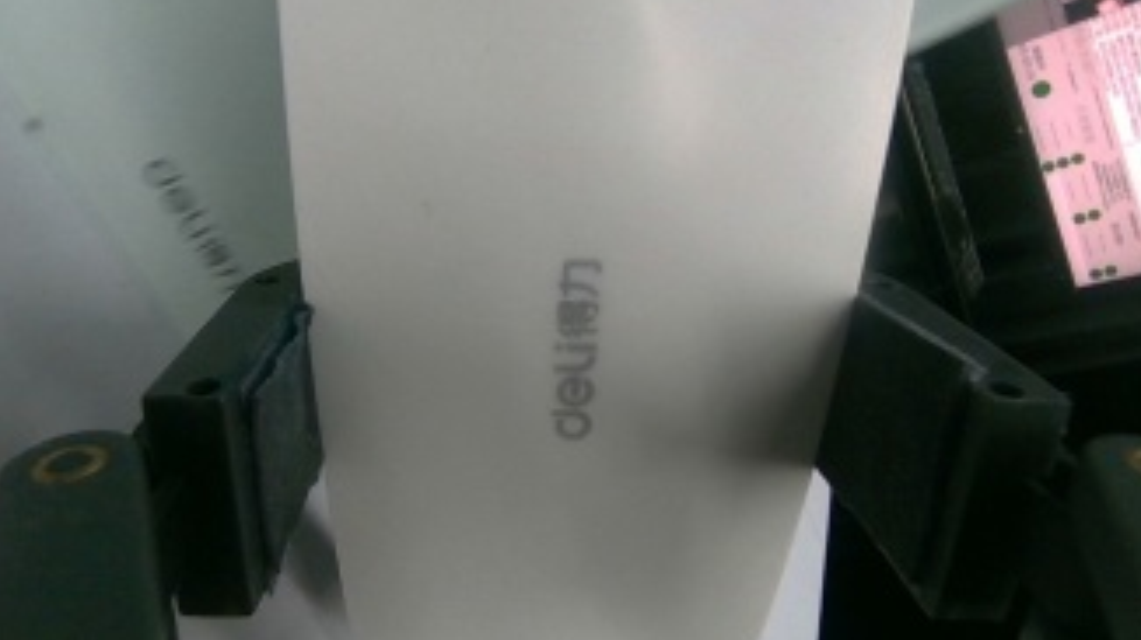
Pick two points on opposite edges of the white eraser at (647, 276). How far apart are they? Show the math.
Physical size ≈ 6.1 cm
Edges: (306, 276), (855, 276)
Size in the image = 855 - 306 = 549 px
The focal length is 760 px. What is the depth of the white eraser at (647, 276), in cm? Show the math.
Distance from the camera = focal length × physical size / size in the image = 760 × 6.1 / 549 = 8.4 cm
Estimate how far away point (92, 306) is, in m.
0.113
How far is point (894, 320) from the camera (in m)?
0.079
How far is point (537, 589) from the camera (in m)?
0.100
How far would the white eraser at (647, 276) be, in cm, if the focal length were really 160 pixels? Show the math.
Distance from the camera = focal length × physical size / size in the image = 160 × 6.1 / 549 = 1.8 cm
